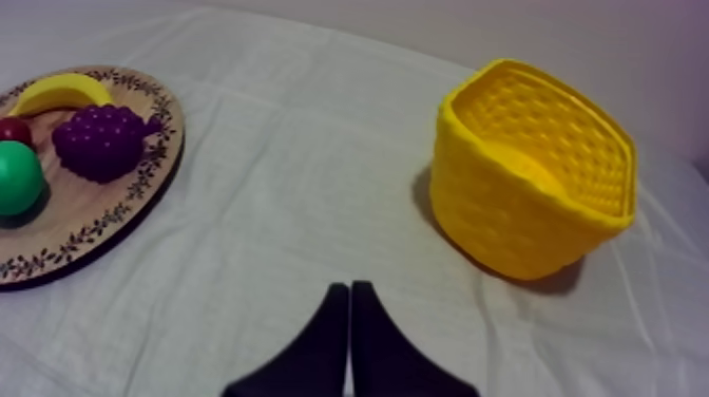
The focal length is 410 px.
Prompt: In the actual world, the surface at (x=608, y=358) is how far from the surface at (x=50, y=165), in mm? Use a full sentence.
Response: The surface at (x=50, y=165) lies at a distance from the surface at (x=608, y=358) of about 534 millimetres.

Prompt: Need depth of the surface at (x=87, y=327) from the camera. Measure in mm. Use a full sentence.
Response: The camera is separated from the surface at (x=87, y=327) by 218 millimetres.

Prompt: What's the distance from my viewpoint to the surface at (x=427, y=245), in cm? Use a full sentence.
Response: From where the picture was taken, the surface at (x=427, y=245) is about 33.9 centimetres away.

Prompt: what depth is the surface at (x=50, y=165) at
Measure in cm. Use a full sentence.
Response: The surface at (x=50, y=165) appears at a camera distance of 29.5 centimetres.

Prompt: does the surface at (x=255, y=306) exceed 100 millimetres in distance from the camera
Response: Yep.

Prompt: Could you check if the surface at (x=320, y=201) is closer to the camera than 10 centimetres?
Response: Nope.

